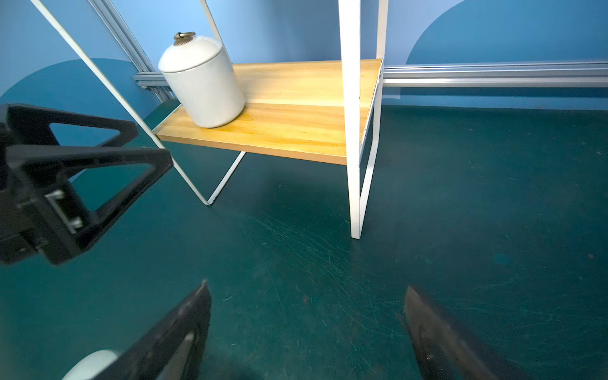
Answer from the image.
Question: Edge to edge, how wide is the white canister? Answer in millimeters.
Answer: 74mm

